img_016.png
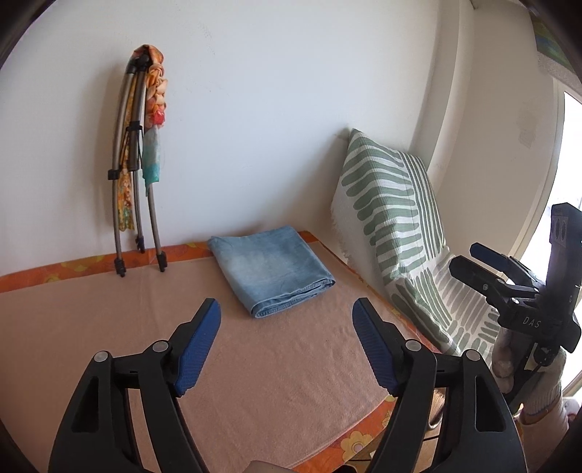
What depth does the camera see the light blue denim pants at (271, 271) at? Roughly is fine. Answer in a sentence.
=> The camera is separated from the light blue denim pants at (271, 271) by 0.49 m.
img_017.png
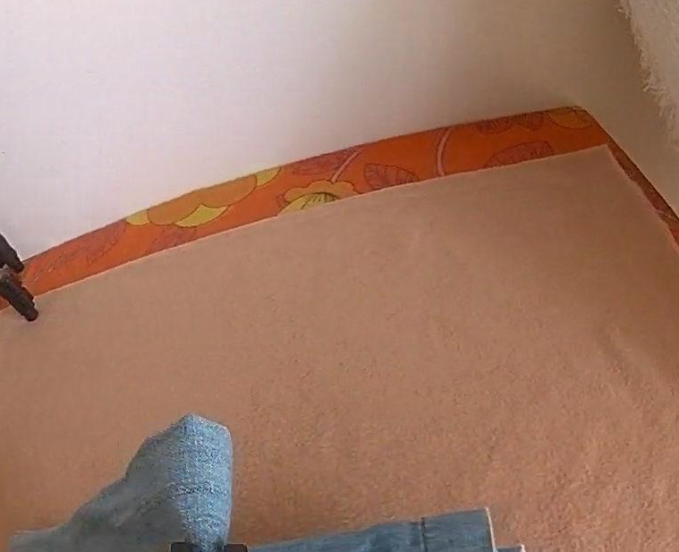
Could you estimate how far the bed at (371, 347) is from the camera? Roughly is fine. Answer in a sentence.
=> The camera depth at the bed at (371, 347) is 0.31 m.
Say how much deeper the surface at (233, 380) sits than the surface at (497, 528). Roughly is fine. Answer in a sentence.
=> Seen from the camera, the surface at (233, 380) lies further off than the surface at (497, 528) by about 0.10 m.
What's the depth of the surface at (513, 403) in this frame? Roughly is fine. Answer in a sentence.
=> The distance between the lens and the surface at (513, 403) is 0.26 m.
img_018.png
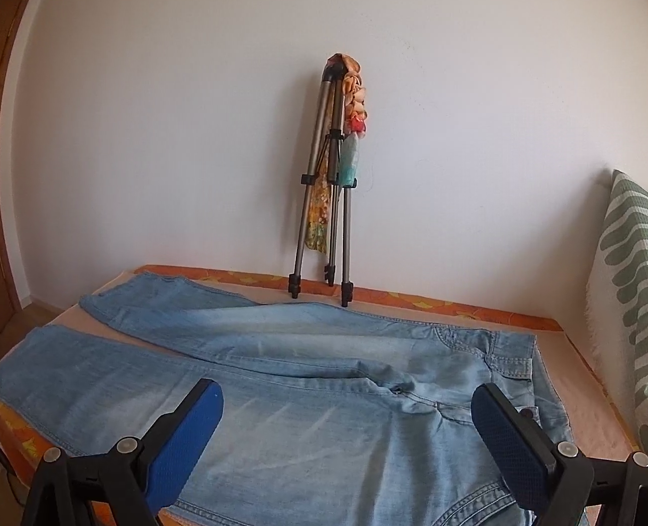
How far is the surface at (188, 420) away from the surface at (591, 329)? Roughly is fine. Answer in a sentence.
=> The vector from the surface at (188, 420) to the surface at (591, 329) has a length of 0.71 m.
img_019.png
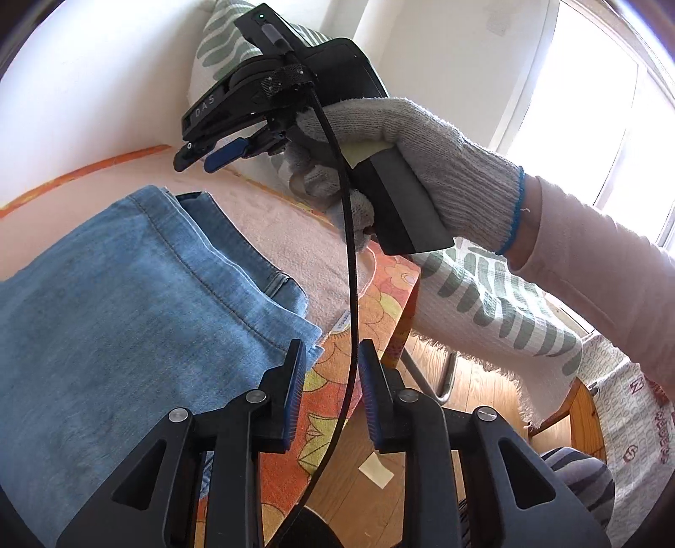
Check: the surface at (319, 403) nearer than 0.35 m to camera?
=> Yes.
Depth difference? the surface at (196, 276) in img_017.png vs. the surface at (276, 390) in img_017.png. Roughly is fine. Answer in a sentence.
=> Seen from the camera, the surface at (196, 276) in img_017.png lies further off than the surface at (276, 390) in img_017.png by about 0.09 m.
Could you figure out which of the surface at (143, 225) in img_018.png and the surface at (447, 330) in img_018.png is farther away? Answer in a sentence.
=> From the camera's viewpoint, the farther of the surface at (143, 225) in img_018.png and the surface at (447, 330) in img_018.png is the surface at (143, 225) in img_018.png.
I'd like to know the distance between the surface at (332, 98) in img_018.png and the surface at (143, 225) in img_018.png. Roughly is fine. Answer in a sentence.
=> The segment joining the surface at (332, 98) in img_018.png and the surface at (143, 225) in img_018.png has a length of 0.61 m.
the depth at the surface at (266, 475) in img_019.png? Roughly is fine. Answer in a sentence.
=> The camera is separated from the surface at (266, 475) in img_019.png by 0.11 m.
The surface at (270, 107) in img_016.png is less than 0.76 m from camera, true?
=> Yes.
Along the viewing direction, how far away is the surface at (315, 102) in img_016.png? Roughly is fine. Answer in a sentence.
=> The distance from the camera to the surface at (315, 102) in img_016.png comes out to 0.48 m.
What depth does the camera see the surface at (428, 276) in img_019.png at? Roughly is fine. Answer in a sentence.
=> The range from the camera to the surface at (428, 276) in img_019.png is 0.33 m.
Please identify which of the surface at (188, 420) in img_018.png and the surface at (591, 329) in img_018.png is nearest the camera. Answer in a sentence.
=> In the comparison between the surface at (188, 420) in img_018.png and the surface at (591, 329) in img_018.png, the closer to the camera is the surface at (188, 420) in img_018.png.
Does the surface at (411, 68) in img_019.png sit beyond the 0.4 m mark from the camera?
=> Yes.
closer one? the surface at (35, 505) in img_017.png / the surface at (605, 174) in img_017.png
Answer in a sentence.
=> Checking the surface at (35, 505) in img_017.png against the surface at (605, 174) in img_017.png, the one with less depth is the surface at (35, 505) in img_017.png.
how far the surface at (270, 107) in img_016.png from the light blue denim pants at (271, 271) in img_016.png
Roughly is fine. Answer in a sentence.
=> The direct distance between the surface at (270, 107) in img_016.png and the light blue denim pants at (271, 271) in img_016.png works out to 0.37 m.
